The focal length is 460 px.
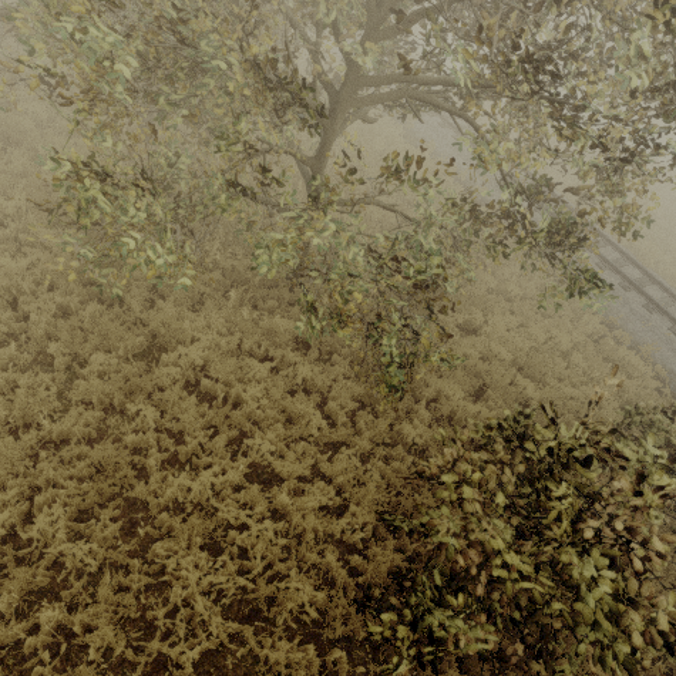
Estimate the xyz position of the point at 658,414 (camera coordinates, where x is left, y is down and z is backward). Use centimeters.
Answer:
(-574, 137, -778)

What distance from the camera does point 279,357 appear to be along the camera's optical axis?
824 centimetres

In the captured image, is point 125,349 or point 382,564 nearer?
point 382,564

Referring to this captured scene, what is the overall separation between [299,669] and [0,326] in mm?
6399

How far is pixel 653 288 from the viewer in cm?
1473

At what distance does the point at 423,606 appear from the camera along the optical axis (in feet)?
16.0

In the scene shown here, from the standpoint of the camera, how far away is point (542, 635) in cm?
431

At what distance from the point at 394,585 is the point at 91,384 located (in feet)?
16.9

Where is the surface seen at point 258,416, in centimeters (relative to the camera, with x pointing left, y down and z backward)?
(129, 129, -765)

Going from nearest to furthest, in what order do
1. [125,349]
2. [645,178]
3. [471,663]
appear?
1. [645,178]
2. [471,663]
3. [125,349]

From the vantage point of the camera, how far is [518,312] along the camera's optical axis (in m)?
11.8

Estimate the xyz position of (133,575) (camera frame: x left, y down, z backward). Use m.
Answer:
(2.40, 2.81, -5.61)

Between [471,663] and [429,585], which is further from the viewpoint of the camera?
[471,663]

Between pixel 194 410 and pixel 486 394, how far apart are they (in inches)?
233

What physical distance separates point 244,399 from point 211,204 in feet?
10.4

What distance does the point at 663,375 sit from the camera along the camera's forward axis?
11811 mm

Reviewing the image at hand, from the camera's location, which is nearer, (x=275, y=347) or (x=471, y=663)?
(x=471, y=663)

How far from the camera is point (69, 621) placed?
5302 mm

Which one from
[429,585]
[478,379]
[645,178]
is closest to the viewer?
[429,585]

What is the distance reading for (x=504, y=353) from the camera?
33.5ft

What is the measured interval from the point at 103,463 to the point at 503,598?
17.2 ft

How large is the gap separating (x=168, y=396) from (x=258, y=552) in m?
2.66

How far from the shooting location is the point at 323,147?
7785 millimetres
